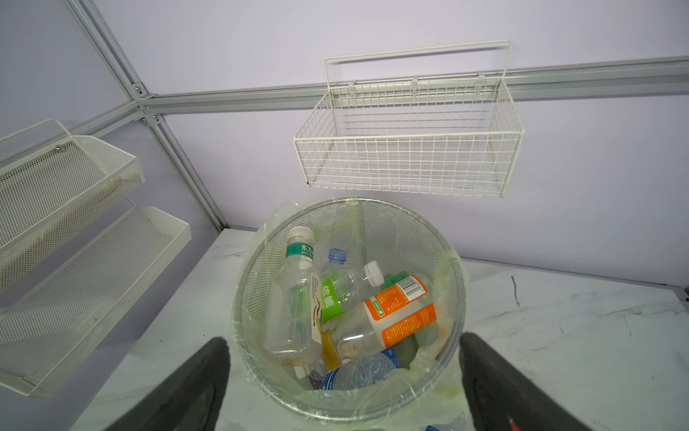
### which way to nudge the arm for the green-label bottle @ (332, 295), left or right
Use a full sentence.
To center on the green-label bottle @ (332, 295), the arm must translate left.

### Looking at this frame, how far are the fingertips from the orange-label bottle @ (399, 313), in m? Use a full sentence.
Distance from the claw tips to the orange-label bottle @ (399, 313) is estimated at 0.221 metres.

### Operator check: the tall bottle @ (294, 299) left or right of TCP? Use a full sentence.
With respect to the fingers, the tall bottle @ (294, 299) is located on the left.

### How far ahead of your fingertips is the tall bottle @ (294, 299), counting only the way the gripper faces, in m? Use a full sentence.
The approach-axis offset between the TCP and the tall bottle @ (294, 299) is 0.150 metres.

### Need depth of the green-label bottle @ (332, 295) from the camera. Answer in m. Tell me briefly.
The depth of the green-label bottle @ (332, 295) is 0.331 metres.

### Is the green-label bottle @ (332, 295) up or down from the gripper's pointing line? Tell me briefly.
Move down.

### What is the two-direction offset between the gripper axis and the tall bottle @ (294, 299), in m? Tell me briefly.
Go 0.057 metres left and 0.128 metres down.

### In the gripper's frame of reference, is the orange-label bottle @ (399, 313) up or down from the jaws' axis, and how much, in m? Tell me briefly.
The gripper should go 0.147 metres down.

